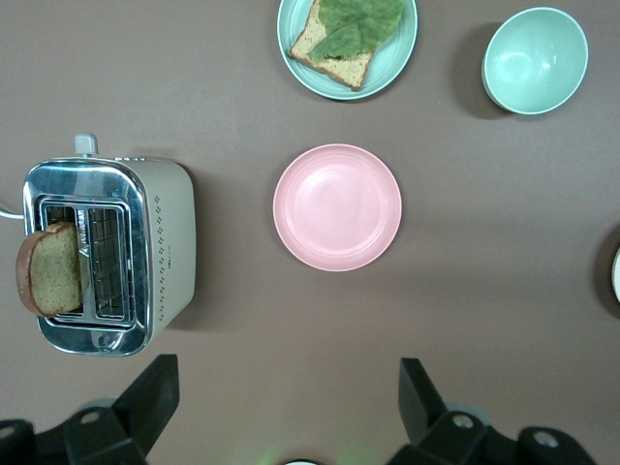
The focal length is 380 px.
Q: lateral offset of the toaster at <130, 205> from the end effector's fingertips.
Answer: Left by 20.3 centimetres
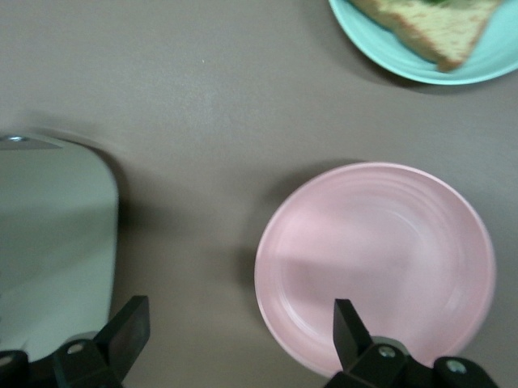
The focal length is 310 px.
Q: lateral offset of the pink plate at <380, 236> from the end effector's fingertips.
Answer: Right by 11.8 centimetres
